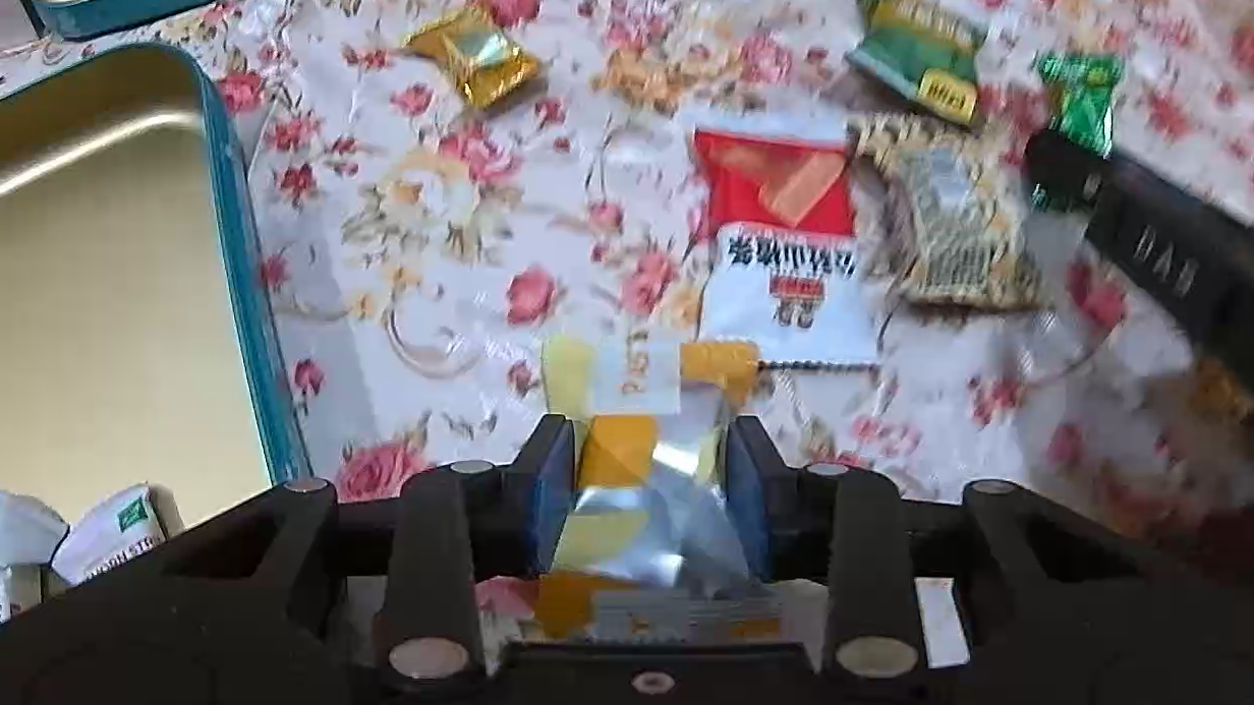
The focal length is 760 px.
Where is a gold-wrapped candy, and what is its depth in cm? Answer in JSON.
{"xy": [487, 64], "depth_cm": 22.9}
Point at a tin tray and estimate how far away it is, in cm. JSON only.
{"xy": [51, 316], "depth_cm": 18.0}
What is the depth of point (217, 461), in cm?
16.8
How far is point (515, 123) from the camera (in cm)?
23.5
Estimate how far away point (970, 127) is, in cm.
24.1
